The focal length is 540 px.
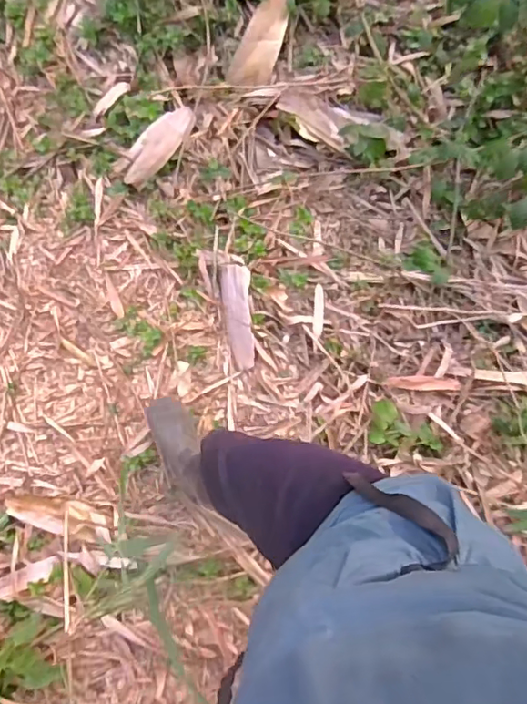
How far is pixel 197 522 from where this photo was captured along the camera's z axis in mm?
1362

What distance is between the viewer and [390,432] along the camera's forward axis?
1.377 m

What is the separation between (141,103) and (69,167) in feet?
0.924

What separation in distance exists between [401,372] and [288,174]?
650mm

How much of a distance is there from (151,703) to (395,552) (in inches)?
44.10

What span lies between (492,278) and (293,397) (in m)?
0.680

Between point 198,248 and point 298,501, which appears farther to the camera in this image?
point 198,248

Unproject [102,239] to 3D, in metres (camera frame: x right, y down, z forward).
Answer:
(-0.460, -0.319, 1.492)

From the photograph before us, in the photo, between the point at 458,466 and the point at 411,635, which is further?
the point at 458,466

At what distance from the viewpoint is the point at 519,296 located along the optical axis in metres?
1.561

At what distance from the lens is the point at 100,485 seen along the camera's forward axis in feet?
4.420

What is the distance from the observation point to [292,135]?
1.585 meters

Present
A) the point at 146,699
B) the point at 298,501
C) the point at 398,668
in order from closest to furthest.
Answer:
the point at 398,668, the point at 298,501, the point at 146,699

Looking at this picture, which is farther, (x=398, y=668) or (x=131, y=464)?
(x=131, y=464)

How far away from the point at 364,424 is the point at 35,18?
1.585m

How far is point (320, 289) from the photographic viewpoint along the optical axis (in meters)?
1.478

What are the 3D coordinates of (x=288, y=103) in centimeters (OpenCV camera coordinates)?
(6.8, -72.1, 153.8)

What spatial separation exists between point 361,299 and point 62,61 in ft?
3.824

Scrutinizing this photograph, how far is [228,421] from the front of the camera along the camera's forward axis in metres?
1.401

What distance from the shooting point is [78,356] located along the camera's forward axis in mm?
1423

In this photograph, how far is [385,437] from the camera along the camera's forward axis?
137.3 centimetres

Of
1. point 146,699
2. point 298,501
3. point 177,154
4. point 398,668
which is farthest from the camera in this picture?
point 177,154

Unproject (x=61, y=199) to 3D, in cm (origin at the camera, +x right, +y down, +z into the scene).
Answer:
(-58.9, -44.2, 151.3)
